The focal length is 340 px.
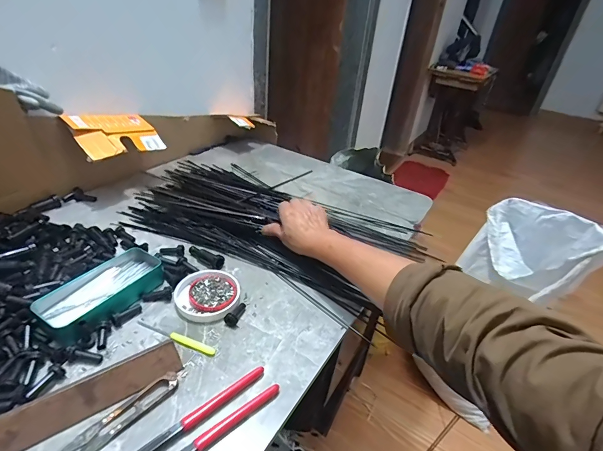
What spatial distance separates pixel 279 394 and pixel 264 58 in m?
0.995

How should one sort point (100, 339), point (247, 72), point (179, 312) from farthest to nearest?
point (247, 72) > point (179, 312) > point (100, 339)

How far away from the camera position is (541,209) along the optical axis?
3.495 feet

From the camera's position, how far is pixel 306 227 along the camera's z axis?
54.1cm

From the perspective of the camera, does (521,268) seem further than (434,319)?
Yes

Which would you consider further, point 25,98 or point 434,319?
point 25,98

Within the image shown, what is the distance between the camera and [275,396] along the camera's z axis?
0.390m

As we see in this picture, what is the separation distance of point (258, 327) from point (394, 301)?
0.650 feet

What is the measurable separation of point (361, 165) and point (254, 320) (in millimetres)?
846

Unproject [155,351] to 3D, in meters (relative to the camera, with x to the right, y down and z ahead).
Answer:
(-0.167, 0.143, 0.388)

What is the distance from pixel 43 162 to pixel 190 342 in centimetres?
47.4

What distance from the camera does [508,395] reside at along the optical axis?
24.0 centimetres

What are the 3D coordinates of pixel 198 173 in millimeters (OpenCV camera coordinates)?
(-229, -116, 761)

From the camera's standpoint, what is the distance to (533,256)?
3.638 ft

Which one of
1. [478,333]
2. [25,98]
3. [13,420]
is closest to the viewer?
[478,333]

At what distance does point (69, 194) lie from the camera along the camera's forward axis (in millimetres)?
718

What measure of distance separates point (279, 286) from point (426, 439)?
99.0 cm

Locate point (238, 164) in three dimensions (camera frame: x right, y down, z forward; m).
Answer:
(-0.169, -0.164, 0.919)

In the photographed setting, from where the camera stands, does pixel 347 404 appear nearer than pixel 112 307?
No

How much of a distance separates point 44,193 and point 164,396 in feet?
1.686

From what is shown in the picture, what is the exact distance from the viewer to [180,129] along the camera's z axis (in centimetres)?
89.0

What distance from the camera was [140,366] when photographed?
0.379 metres

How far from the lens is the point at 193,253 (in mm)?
571
